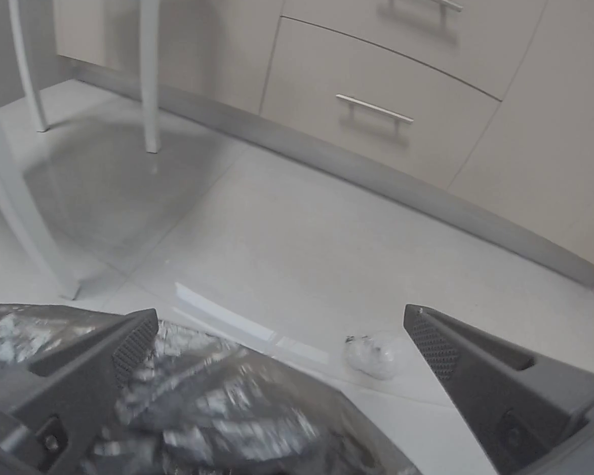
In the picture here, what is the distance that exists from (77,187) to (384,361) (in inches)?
23.49

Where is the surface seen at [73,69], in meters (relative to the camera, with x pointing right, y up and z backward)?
(-0.826, 0.572, -0.623)

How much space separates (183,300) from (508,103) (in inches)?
25.61

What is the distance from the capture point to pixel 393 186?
0.634 metres

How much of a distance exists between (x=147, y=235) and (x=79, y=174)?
0.232 m

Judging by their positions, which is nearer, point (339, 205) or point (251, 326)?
point (251, 326)

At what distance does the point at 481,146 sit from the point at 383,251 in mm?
296

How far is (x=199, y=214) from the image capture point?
18.30 inches

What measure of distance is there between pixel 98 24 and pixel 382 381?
3.377 ft

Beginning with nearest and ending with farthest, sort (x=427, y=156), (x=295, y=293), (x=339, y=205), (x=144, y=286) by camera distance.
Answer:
1. (x=144, y=286)
2. (x=295, y=293)
3. (x=427, y=156)
4. (x=339, y=205)

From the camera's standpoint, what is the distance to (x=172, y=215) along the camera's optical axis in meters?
0.443

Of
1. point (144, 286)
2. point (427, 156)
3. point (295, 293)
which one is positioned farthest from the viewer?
point (427, 156)

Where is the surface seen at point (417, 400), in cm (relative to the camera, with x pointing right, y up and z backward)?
(17.5, -24.4, -35.1)

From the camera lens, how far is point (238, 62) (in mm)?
462

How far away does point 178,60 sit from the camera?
1.595ft

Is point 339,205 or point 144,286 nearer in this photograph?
point 144,286

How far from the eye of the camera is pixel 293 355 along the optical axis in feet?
1.171

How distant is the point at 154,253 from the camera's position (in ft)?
1.266

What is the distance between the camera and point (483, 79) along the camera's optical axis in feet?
1.191

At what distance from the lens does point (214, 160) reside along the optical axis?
22.84 inches

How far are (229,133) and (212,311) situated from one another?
1.634 ft

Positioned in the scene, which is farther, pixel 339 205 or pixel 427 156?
pixel 339 205

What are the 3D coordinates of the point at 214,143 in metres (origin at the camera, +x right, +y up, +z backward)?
(-0.212, 0.236, -0.622)
